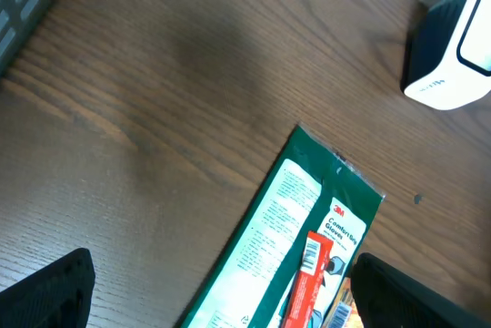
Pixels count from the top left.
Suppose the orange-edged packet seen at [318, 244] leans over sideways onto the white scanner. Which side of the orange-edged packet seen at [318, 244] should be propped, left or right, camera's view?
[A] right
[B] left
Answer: A
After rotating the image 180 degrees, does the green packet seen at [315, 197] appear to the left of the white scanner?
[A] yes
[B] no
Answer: B
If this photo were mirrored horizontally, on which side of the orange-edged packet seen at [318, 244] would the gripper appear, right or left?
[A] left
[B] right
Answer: B
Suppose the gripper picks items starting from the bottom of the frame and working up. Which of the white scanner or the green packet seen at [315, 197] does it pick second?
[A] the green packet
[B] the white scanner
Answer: B
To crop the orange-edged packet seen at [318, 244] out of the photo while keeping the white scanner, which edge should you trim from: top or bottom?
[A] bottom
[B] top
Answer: A
